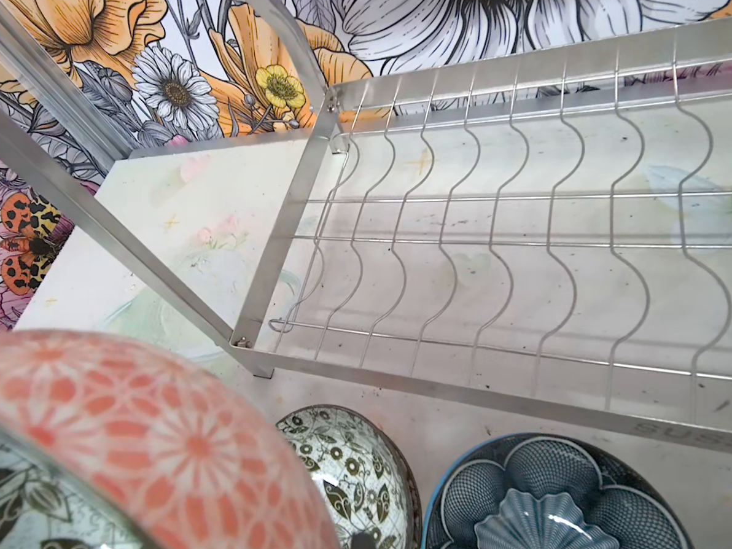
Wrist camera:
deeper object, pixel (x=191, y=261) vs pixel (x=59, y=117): pixel (x=59, y=117)
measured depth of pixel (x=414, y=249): 38.9 cm
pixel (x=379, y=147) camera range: 48.0 cm
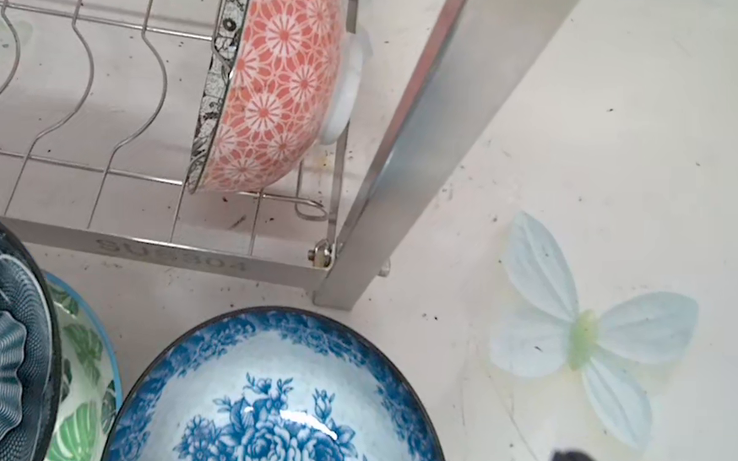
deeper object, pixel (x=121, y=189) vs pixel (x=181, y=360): pixel (x=121, y=189)
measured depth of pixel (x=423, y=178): 16.7 cm
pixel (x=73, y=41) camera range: 31.1 cm
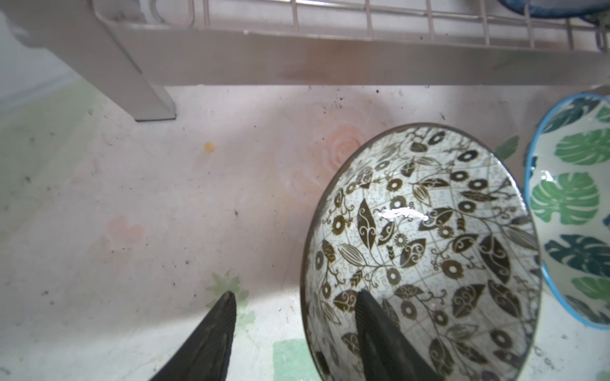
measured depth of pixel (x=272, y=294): 12.7 cm
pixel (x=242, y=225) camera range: 12.6 cm
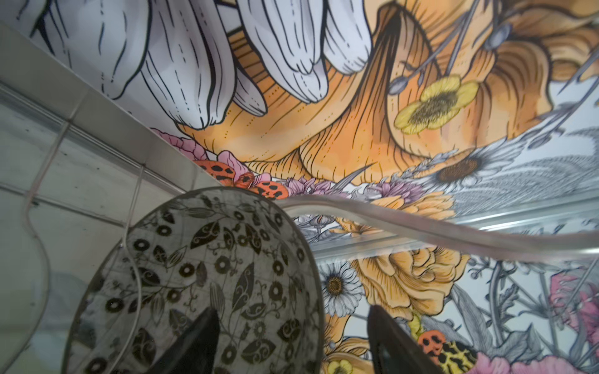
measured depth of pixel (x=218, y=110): 17.5 cm
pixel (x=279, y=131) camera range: 20.0 cm
